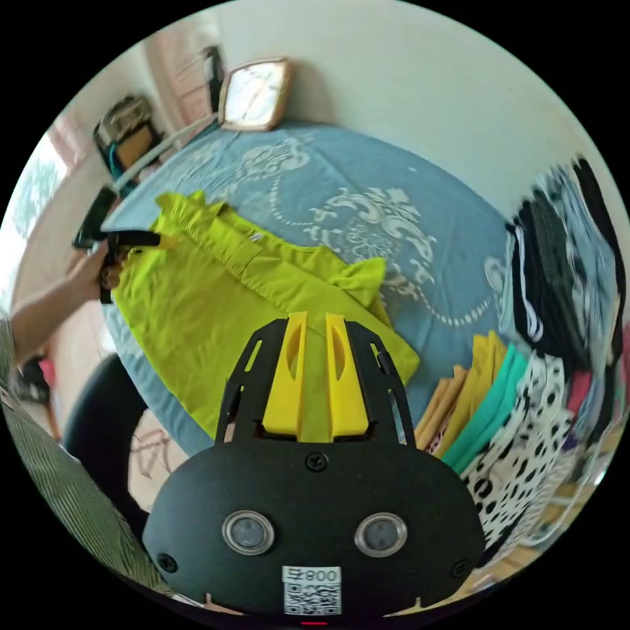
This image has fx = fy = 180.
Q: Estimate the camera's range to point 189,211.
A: About 13.5 in
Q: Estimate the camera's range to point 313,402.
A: About 10.0 in
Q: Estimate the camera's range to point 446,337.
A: About 11.7 in
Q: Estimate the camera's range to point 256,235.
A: About 13.7 in
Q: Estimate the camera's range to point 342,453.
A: About 1.8 in
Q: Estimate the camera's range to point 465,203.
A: About 15.5 in
